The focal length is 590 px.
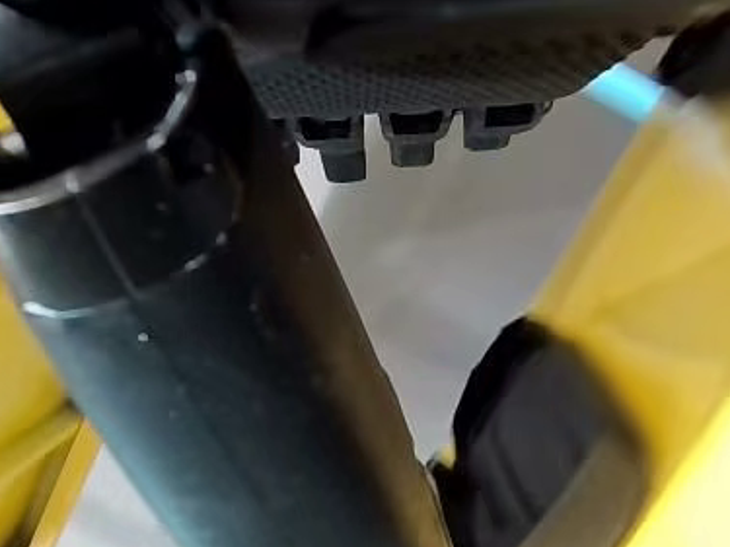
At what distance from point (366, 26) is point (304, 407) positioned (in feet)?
0.130

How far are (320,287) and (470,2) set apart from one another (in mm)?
31

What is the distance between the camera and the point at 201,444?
6.1 centimetres

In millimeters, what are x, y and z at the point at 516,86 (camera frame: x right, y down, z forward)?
(18, -22, 73)

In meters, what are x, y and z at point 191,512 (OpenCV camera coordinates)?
(-0.021, 0.029, 0.068)

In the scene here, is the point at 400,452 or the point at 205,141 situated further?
the point at 400,452

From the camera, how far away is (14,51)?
5.3cm

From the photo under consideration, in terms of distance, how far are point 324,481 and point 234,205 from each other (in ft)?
0.116

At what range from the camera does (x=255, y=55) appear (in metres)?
0.063

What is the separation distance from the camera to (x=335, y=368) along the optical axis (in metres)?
0.066

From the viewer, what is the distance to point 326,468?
0.069m

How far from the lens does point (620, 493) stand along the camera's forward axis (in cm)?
29.9

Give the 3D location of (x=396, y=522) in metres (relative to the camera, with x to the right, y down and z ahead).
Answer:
(0.004, 0.034, 0.077)

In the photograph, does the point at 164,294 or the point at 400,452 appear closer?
the point at 164,294

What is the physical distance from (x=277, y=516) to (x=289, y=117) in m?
0.055

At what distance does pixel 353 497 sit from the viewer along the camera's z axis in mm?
72

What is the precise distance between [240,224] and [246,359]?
0.014 meters

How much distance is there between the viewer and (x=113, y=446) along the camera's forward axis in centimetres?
6.4

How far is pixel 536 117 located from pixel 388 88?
0.025 m

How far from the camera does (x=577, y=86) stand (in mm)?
74
